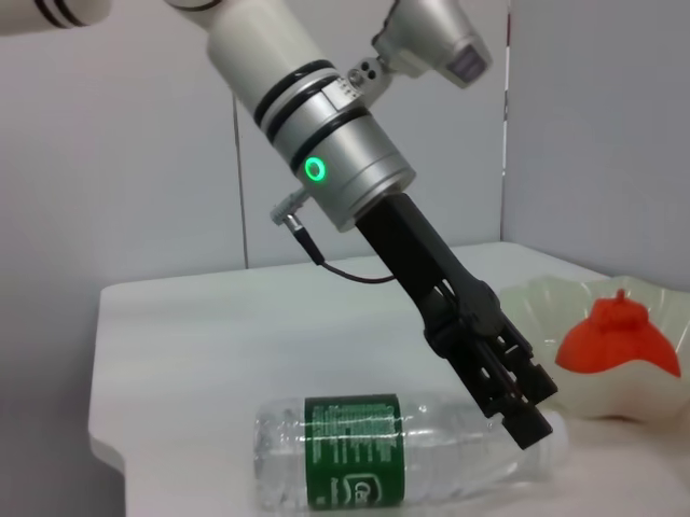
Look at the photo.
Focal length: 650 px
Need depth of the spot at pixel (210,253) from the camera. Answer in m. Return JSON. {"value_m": 0.89}
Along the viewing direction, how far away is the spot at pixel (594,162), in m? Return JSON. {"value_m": 0.83}
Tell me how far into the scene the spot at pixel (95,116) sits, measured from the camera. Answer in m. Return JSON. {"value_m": 0.80}
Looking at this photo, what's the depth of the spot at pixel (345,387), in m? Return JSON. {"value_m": 0.53}
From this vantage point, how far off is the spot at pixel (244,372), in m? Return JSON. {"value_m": 0.56}
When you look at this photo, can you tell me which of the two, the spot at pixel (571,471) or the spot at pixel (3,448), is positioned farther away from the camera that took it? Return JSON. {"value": "spot at pixel (3,448)"}
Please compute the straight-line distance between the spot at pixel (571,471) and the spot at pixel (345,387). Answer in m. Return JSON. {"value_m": 0.19}
